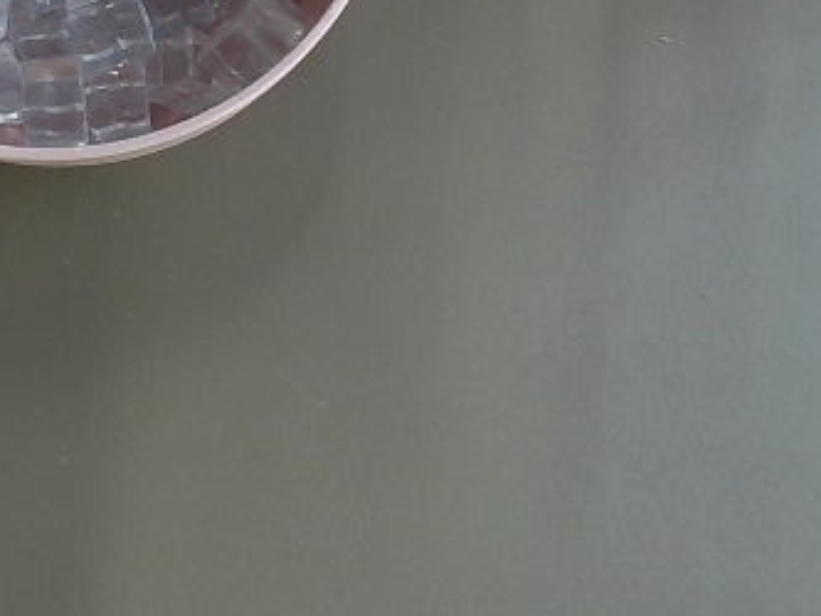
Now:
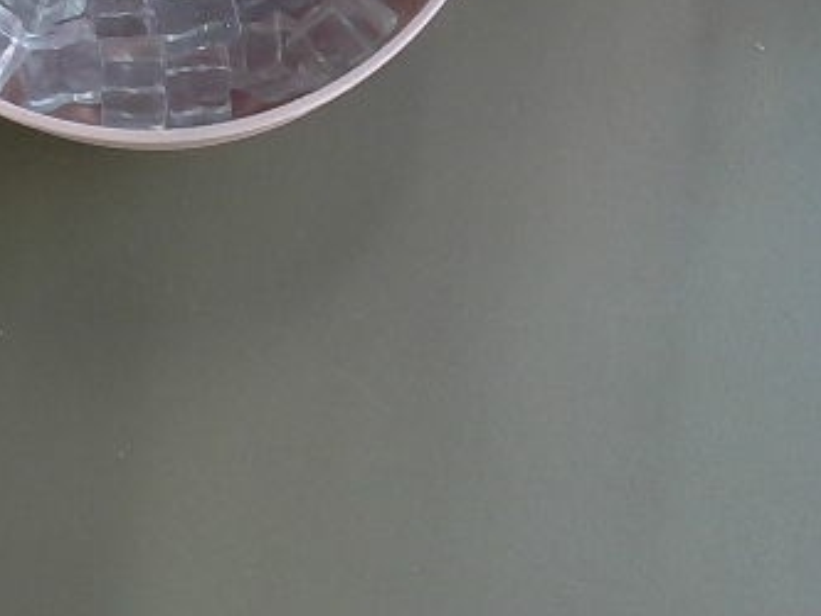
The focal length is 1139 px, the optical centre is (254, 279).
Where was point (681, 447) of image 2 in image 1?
[605, 427]
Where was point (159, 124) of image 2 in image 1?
[81, 140]
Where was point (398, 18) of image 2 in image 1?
[302, 29]
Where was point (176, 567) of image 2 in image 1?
[122, 567]
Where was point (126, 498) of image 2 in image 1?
[72, 503]
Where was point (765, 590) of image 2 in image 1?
[691, 560]
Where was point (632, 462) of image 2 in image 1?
[558, 443]
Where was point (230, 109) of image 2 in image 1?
[150, 123]
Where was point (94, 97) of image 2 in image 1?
[18, 117]
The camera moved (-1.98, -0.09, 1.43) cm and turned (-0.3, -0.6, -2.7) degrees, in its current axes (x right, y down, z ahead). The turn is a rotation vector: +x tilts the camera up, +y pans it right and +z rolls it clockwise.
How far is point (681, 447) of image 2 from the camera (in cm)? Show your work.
Same point in image 1: (605, 427)
Lens distortion: small
With the camera's turn undone = (605, 427) rotated by (0.3, 0.6, 2.7) degrees = (611, 438)
Disparity in x = 611 - 681 = -70 px
Pixels from centre = 611 - 254 = 357 px
Depth = (focal length × move right - pixels from centre × move ahead) / disparity = (1139 × (-1.98) - 357 × 1.43) / (-70) = (-2255.22 - 510.51) / (-70) = -2765.73 / (-70) = 39.5 cm
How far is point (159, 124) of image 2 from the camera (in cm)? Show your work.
Same point in image 1: (81, 140)
Lens distortion: small
With the camera's turn undone = (81, 140) rotated by (0.3, 0.6, 2.7) degrees = (100, 126)
Disparity in x = 100 - 159 = -59 px
Pixels from centre = 100 - 254 = -154 px
Depth = (focal length × move right - pixels from centre × move ahead) / disparity = (1139 × (-1.98) - (-154) × 1.43) / (-59) = (-2255.22 - (-220.22)) / (-59) = -2035 / (-59) = 34.5 cm
